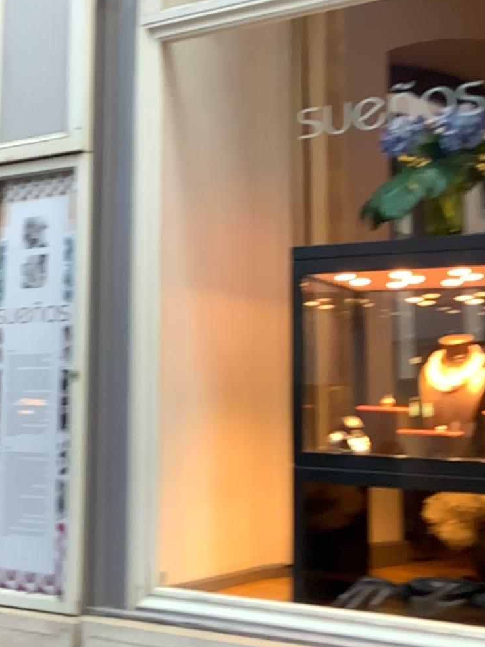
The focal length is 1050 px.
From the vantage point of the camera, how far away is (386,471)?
3.57 m

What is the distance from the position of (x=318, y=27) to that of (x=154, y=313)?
1.62m

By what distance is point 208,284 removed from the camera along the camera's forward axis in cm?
402

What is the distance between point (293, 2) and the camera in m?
3.48

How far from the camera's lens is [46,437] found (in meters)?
3.74

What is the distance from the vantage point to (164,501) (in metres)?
3.76

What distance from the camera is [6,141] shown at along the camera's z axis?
379 centimetres

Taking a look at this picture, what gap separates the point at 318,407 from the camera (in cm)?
428

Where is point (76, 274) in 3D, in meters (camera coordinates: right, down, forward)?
(-0.59, -0.17, 3.69)

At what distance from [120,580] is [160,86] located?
177 centimetres

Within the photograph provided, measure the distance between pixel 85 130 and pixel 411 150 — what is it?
1161 mm

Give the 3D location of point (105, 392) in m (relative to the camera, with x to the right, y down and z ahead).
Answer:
(-0.48, 0.24, 3.65)

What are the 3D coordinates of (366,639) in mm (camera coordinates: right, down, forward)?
(351, 898, 3138)

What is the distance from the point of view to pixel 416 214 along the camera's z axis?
3504 mm

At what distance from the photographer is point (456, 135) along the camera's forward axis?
3571 mm
